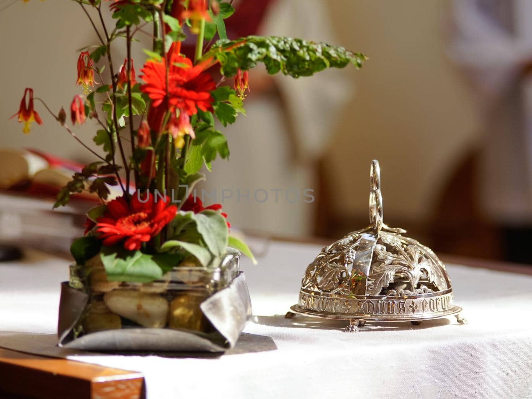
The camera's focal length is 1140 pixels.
width (the ornate silver dome): 0.18 m
depth at the blurred book @ <25, 173>: 2.04 m
